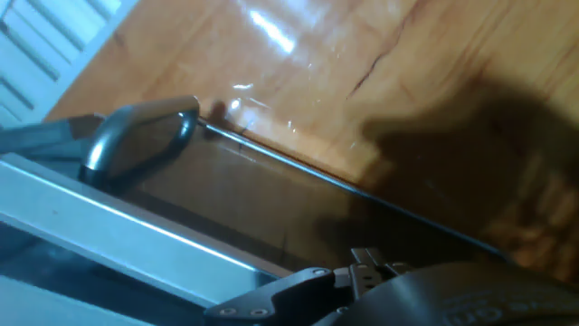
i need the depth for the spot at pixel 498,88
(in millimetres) Around 418 mm
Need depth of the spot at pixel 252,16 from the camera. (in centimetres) Around 41.5 cm
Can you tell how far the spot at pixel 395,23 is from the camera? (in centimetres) Around 40.9 cm
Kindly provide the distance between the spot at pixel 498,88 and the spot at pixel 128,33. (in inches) Around 15.1 in
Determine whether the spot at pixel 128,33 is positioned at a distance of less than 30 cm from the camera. No
